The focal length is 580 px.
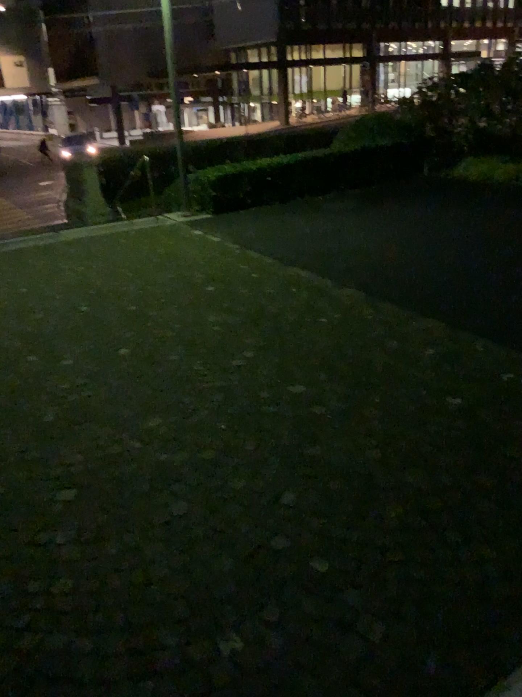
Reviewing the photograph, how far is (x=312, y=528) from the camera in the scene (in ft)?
8.27

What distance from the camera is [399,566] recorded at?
2.29 m

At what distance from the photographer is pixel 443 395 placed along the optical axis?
11.5ft

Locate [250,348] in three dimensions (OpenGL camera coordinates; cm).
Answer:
(-7, -6, -433)

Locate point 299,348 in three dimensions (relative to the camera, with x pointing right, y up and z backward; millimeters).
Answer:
(289, -56, -4270)

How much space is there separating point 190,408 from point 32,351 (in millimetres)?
1706

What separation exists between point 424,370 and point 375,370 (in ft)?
1.03

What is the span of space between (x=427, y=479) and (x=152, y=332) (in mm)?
2717

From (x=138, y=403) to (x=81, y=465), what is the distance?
70 cm

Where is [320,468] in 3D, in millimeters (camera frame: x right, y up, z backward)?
(307, -641, -2920)

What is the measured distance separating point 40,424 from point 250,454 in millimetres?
1342

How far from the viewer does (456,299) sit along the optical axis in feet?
16.1

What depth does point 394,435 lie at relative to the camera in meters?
3.13

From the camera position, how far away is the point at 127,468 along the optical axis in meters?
3.04

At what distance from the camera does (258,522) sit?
258 centimetres

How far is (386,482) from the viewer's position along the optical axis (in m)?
2.77

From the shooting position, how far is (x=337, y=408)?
345 centimetres
